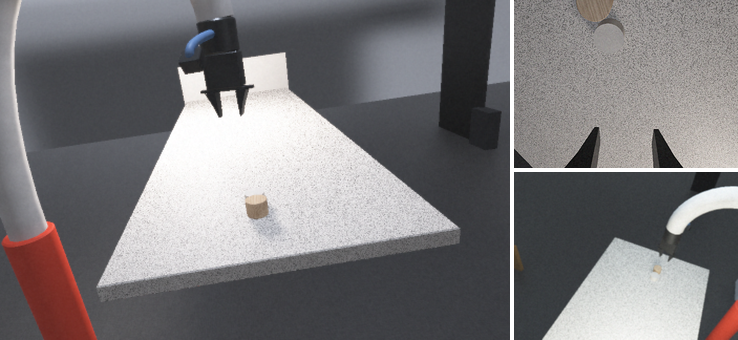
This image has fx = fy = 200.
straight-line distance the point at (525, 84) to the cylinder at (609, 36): 18.2 centimeters
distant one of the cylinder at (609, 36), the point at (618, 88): The point at (618, 88)
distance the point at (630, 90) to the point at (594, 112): 8.4 centimeters
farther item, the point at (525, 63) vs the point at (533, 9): The point at (525, 63)
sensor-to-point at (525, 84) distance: 34.3 centimeters
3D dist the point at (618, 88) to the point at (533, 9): 16.8 centimeters
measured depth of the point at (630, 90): 34.1 centimeters
